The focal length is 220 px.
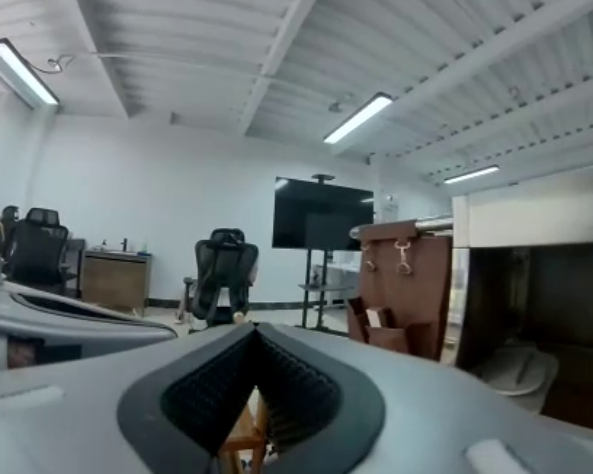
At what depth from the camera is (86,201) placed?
205.1 cm

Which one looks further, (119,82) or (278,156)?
(278,156)

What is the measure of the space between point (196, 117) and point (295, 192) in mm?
2072

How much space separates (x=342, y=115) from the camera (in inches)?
114.14

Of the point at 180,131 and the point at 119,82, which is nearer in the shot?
the point at 119,82

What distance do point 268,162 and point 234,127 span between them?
0.759 m

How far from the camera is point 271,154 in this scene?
3.276m

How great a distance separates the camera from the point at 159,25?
1.178m

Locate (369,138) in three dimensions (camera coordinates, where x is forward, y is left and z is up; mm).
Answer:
(3529, -1305, 1653)

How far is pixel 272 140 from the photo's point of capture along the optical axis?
3298 mm

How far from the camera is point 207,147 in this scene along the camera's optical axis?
2.830m

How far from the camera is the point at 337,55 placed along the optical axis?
5.881 ft

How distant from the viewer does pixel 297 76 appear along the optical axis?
209.2 cm

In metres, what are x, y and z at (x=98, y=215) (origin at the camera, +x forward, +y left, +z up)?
(2.131, 2.552, 0.223)

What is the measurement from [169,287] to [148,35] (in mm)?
2932

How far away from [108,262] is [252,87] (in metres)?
2.739

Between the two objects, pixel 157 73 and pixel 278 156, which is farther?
pixel 278 156

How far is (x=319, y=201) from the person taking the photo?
2266 millimetres

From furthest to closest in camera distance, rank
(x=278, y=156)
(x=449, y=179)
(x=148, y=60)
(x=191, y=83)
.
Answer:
(x=449, y=179) → (x=278, y=156) → (x=191, y=83) → (x=148, y=60)

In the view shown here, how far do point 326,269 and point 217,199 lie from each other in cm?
173.8

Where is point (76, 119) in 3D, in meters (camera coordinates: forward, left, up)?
(1.914, 3.136, 1.661)

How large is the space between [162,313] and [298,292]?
2014 mm

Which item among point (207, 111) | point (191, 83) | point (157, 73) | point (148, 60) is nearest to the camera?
point (148, 60)
